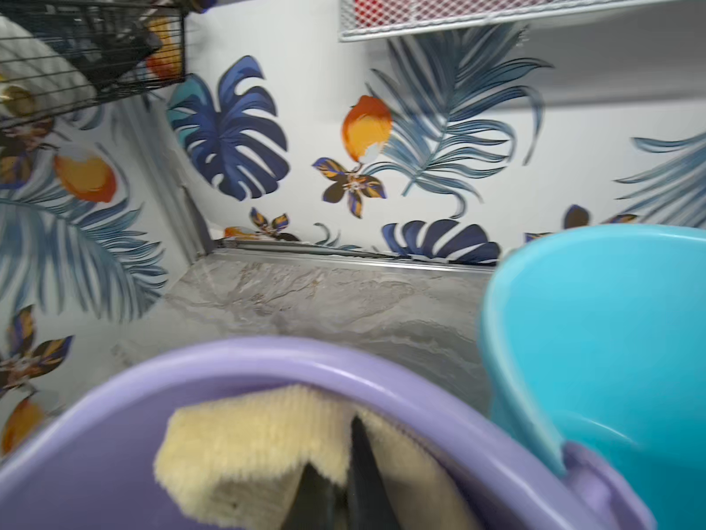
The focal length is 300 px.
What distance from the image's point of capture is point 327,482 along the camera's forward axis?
0.220ft

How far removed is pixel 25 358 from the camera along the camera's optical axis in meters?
0.370

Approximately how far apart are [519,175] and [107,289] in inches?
25.73

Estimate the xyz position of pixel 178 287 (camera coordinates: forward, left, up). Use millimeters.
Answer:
(542, 326, -39)

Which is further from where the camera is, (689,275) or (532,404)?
(689,275)

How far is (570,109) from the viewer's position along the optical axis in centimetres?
36.8

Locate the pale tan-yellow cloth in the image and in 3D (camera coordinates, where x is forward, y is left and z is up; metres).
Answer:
(252, 441), at (0.075, 0.026, -0.042)

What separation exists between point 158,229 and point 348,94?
422 millimetres

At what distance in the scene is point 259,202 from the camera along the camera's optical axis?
1.839 feet

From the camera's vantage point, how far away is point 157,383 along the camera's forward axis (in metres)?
0.080

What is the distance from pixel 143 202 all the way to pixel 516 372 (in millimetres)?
613

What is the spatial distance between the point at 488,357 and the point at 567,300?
11.0 centimetres

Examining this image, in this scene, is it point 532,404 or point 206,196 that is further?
point 206,196

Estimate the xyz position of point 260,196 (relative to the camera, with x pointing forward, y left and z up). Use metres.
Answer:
(0.550, 0.176, 0.121)

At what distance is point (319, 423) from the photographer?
0.249ft

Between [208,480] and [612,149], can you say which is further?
[612,149]

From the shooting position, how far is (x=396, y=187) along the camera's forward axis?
47.7 centimetres

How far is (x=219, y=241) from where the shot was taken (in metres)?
0.645
